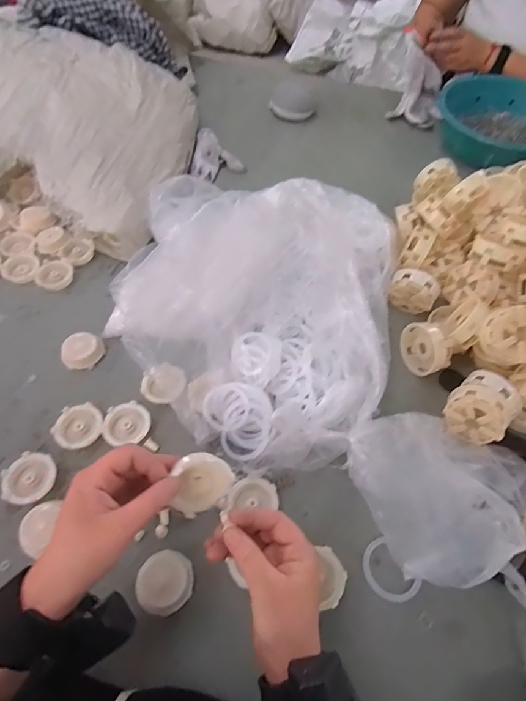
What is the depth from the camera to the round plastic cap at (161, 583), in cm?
39.4
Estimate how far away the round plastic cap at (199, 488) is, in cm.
33.7
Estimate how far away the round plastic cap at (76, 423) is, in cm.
48.4
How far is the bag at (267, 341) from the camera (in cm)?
51.2
